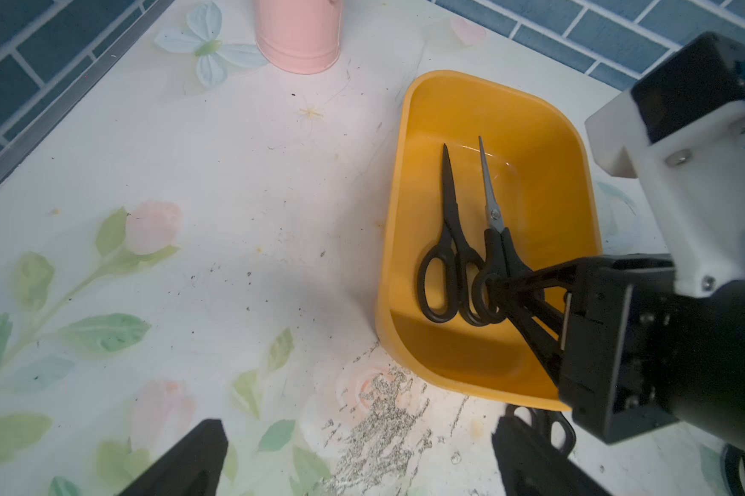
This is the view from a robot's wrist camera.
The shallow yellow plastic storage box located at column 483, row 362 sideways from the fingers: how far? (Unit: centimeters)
Measured sideways from the fingers, the position of the shallow yellow plastic storage box is 10.1 cm right.

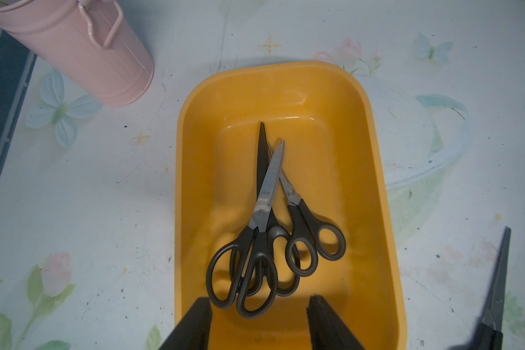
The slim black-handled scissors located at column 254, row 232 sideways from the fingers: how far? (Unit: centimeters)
Measured sideways from the fingers, the position of the slim black-handled scissors located at column 254, row 232 is 0.6 cm left.

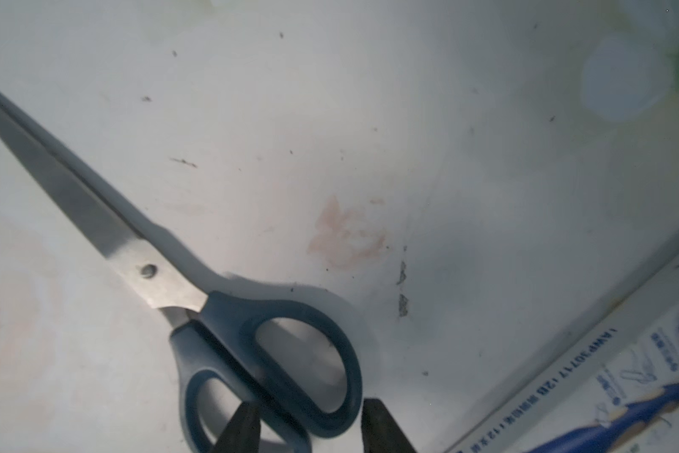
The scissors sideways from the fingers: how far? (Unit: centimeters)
Measured sideways from the fingers, the position of the scissors is 3.4 cm left.

